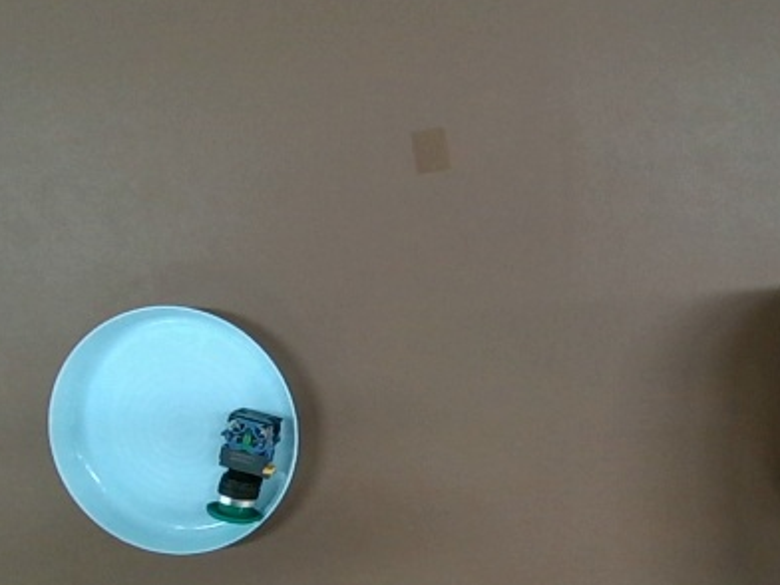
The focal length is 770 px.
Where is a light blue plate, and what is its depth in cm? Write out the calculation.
Location: (146, 390)
Opposite edges: (50, 430), (297, 430)
Apparent size = 297 - 50 = 247 px
True size ~ 18.5 cm
Depth = focal length * true size / apparent size = 770 * 18.5 / 247 = 57.7 cm
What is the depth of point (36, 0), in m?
0.540
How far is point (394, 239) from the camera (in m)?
0.552
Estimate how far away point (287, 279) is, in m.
0.559
